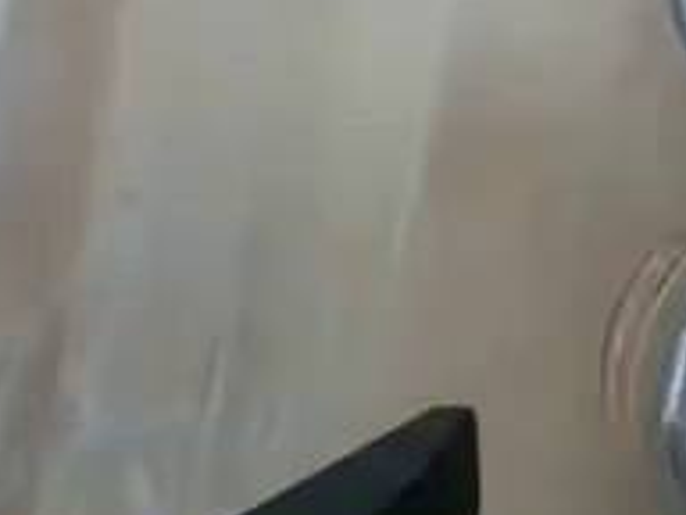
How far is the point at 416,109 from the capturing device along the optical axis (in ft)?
0.408

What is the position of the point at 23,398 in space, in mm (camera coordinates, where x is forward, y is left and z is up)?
(130, 31, -14)

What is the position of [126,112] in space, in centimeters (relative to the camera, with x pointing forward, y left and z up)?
(12.8, 2.1, 1.5)

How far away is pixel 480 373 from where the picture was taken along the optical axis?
0.124m

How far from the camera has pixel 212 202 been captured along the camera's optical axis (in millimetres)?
127

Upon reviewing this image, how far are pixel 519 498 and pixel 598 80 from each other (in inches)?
1.80

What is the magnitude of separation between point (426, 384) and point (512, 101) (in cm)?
3.1

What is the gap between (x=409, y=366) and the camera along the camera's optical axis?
12.5cm

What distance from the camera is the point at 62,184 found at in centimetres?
12.9

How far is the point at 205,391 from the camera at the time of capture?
12.8cm

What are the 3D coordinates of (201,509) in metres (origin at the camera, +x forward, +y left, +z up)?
(0.128, 0.014, -0.026)

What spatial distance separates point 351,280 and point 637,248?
30 mm

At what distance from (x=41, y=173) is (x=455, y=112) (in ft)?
0.138

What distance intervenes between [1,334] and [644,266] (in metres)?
0.066

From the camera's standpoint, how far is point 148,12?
127mm

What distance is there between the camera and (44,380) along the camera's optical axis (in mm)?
130

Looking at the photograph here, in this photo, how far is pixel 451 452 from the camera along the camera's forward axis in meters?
0.096
